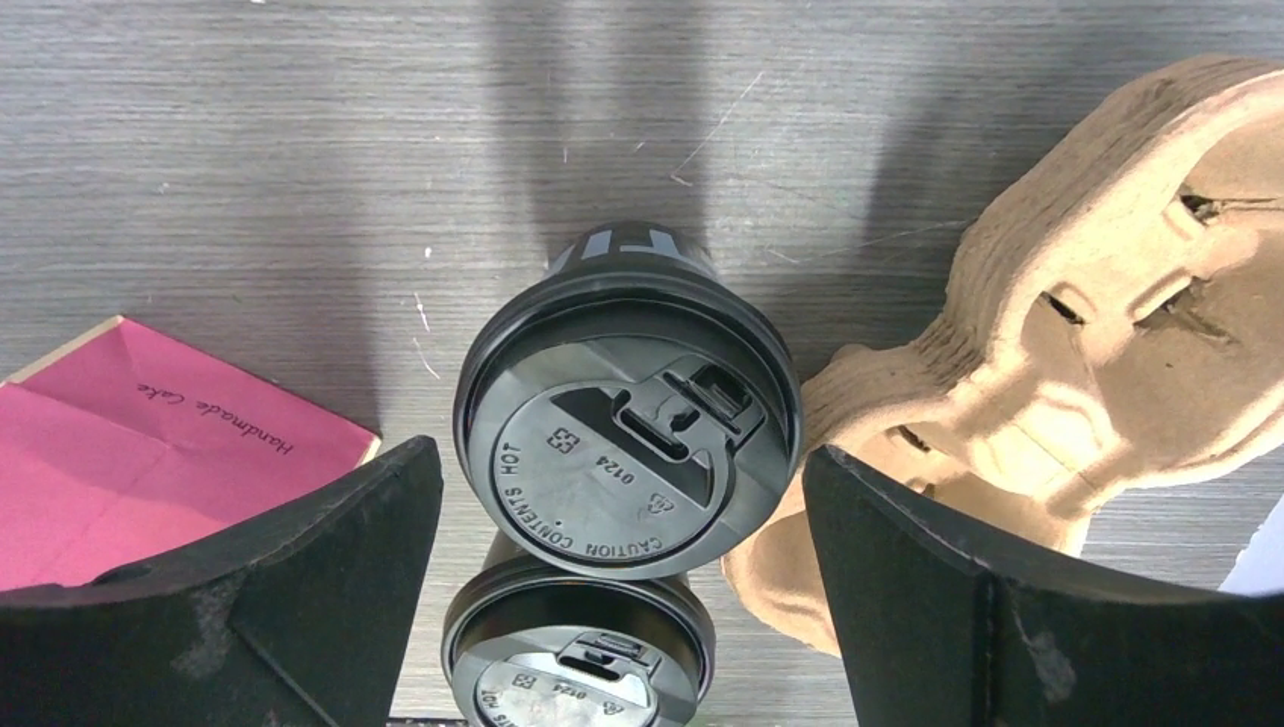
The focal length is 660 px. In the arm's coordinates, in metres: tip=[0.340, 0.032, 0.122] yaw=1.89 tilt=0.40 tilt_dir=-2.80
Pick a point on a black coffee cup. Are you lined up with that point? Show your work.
Black coffee cup: at (630, 400)
Spot straight below the gripper: (620, 451)
Offset right in the picture: about 0.002 m
Offset up in the picture: about 0.017 m
Picture right, in the arm's axes = (cos(yaw), sin(yaw)) = (cos(1.89), sin(1.89)) = (-0.314, 0.949)
Picture up, in the arm's axes = (-sin(yaw), cos(yaw)) = (-0.949, -0.314)
Move = offset right * picture right + offset up * picture up = 0.002 * (-0.314, 0.949) + 0.017 * (-0.949, -0.314) = (-0.017, -0.003) m
New position = tip + move = (0.340, 0.032) + (-0.017, -0.003) = (0.323, 0.029) m
Distance to move = sqrt((-0.017)^2 + (-0.003)^2) = 0.017 m
Lined up (within 0.02 m)? 0.017 < 0.02, so yes
